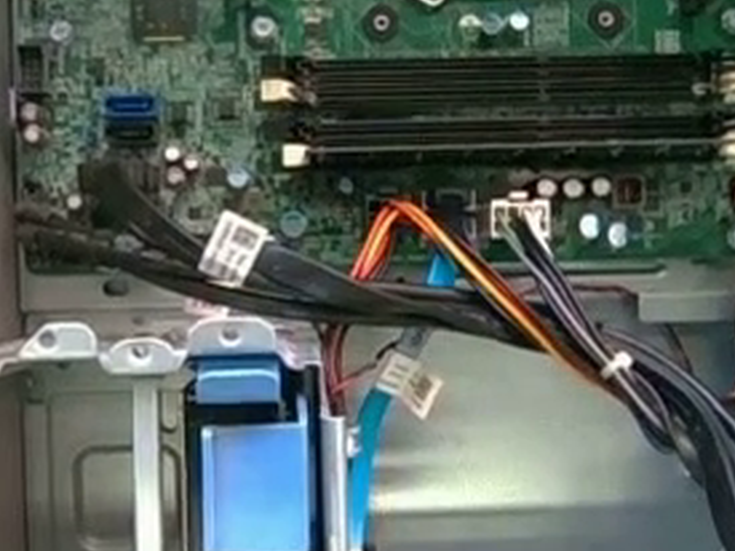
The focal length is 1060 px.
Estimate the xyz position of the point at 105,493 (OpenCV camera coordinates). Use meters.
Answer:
(-0.091, 0.075, 0.360)

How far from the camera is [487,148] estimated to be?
33.5 centimetres

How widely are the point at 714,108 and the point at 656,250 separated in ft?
0.17

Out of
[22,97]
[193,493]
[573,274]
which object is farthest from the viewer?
[573,274]

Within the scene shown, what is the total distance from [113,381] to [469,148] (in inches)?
5.66

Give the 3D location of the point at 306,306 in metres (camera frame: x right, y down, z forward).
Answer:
(-0.017, 0.009, 0.294)

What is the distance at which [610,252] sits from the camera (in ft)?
1.18

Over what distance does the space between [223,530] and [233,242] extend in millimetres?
91

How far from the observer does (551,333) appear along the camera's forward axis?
0.30 meters

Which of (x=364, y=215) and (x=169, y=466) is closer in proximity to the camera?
(x=169, y=466)

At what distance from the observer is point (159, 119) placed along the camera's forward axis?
34.4 cm

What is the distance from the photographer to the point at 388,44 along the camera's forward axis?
35.4 centimetres

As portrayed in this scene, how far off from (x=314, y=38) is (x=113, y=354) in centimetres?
17.6

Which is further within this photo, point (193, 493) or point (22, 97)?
point (22, 97)

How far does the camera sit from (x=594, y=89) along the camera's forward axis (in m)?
0.35

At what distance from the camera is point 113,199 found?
0.969 ft

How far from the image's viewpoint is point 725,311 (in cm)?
36.7

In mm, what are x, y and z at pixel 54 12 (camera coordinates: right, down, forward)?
(-103, -87, 346)

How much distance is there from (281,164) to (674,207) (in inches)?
5.25

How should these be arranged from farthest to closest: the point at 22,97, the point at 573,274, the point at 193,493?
the point at 573,274 > the point at 22,97 > the point at 193,493

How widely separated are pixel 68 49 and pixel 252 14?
6.2 centimetres

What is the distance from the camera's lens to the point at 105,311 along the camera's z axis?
356 millimetres
